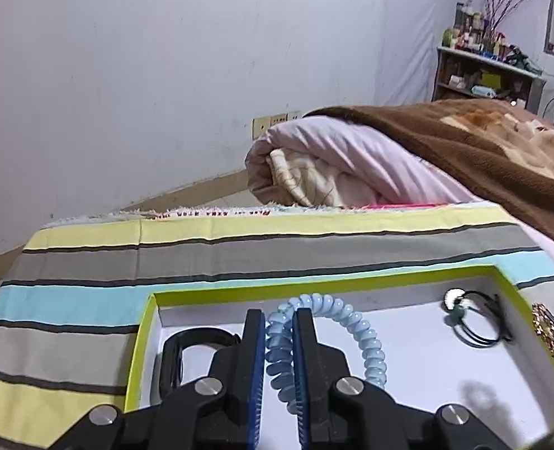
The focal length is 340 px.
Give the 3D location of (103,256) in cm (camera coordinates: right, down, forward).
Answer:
(-16.3, 3.0, 29.3)

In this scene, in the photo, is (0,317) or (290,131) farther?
(290,131)

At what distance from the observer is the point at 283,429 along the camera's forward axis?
0.563 feet

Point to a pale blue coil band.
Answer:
(360, 338)

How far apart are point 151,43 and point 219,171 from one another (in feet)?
1.94

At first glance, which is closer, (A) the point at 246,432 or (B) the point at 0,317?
(A) the point at 246,432

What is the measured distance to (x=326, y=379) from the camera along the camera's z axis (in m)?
0.08

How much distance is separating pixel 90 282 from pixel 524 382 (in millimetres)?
360

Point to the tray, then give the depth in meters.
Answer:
[412, 396], 0.188 meters

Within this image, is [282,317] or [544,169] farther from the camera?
[544,169]

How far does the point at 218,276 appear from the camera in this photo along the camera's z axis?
28.1 cm

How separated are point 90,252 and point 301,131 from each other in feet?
1.46

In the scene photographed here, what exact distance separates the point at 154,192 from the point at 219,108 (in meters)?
0.40

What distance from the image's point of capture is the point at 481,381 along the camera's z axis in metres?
0.19

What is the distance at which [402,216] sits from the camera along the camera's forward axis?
368 mm

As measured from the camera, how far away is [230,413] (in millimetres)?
68

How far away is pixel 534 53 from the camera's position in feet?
5.58

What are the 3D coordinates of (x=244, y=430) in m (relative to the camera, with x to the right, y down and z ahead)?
(-0.007, 0.043, 0.062)

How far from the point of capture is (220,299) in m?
0.23
